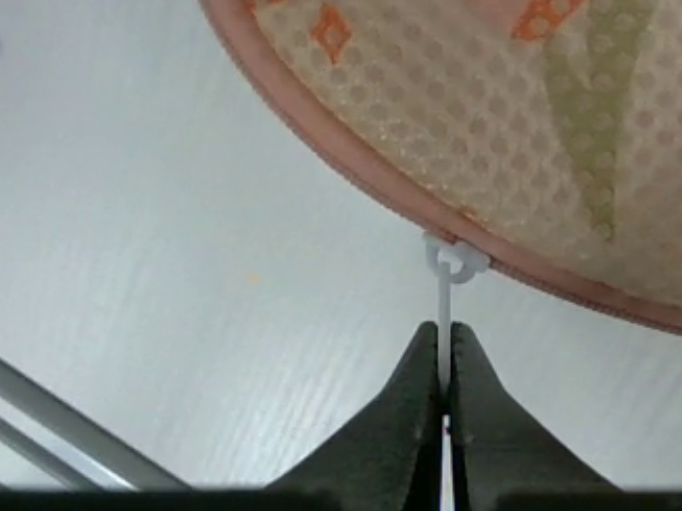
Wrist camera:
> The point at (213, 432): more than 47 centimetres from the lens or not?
nope
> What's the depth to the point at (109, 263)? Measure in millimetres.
Approximately 242 millimetres.
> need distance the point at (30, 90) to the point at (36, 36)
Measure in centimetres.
1.6 centimetres
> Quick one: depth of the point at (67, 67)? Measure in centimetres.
About 22.1 centimetres from the camera.
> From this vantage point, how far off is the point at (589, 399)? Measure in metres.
The point at (589, 399) sits about 0.186 metres away.
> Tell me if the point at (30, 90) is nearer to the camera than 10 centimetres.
nope
